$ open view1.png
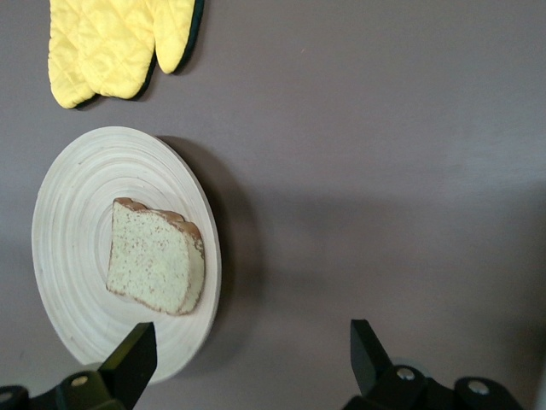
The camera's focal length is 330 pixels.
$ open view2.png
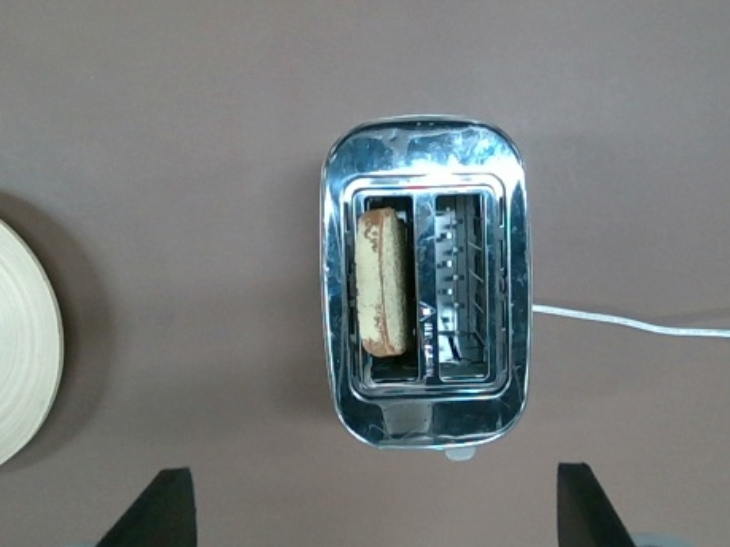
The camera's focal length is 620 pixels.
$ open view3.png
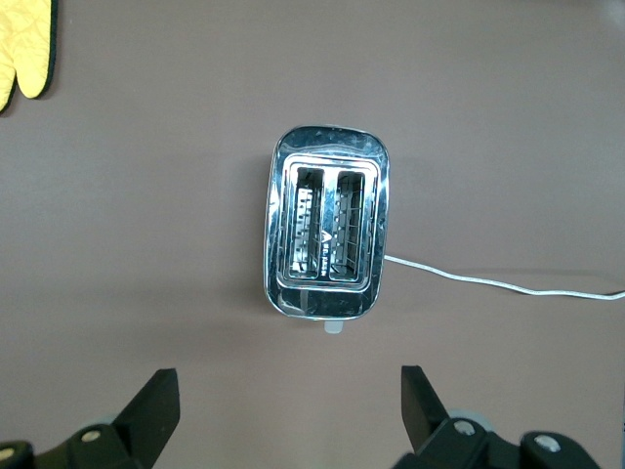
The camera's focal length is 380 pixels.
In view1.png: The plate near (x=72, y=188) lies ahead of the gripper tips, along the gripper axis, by 0.272 m.
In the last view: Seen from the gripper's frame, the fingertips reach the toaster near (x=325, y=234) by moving 0.028 m to the right, 0.024 m up and 0.321 m forward.
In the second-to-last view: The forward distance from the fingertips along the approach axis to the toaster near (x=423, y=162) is 0.290 m.
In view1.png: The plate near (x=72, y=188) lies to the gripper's left.
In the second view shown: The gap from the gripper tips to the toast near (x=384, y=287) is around 0.284 m.
